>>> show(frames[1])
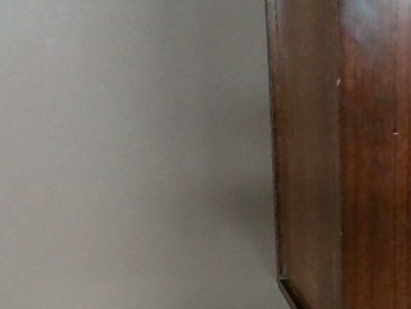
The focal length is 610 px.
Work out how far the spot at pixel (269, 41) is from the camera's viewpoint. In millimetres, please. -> 611
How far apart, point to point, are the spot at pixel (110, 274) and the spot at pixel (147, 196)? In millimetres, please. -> 95
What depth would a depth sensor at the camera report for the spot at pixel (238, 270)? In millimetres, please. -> 660
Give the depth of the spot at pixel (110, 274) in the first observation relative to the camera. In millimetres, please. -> 645
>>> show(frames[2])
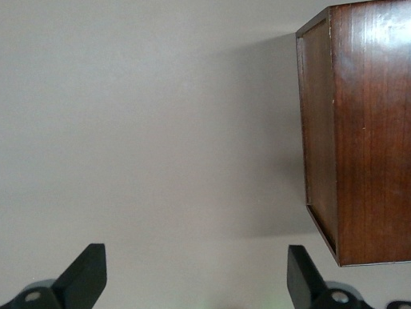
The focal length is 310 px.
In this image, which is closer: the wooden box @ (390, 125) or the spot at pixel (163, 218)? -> wooden box @ (390, 125)
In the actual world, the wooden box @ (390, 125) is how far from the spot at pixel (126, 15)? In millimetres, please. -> 487
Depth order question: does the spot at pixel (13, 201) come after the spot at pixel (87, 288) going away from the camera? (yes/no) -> yes
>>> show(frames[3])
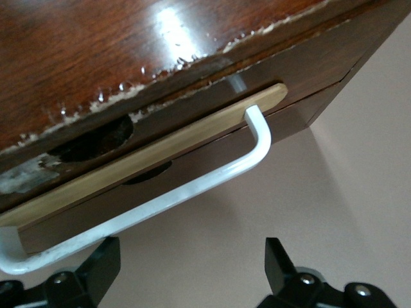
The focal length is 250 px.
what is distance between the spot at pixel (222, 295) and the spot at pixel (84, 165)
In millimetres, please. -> 213
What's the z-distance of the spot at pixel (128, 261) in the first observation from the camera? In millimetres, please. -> 645
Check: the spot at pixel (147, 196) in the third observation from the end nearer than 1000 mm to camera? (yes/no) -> yes
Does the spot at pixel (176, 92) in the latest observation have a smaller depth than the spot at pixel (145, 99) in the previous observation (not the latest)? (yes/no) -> yes
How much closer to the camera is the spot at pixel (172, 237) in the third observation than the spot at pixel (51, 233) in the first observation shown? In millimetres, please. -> 348
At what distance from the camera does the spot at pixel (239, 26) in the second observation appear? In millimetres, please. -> 563
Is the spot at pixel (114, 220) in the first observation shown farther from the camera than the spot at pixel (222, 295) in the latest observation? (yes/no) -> yes
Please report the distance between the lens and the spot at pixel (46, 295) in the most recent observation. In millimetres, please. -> 100
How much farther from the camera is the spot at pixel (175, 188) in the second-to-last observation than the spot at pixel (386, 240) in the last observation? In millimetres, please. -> 387
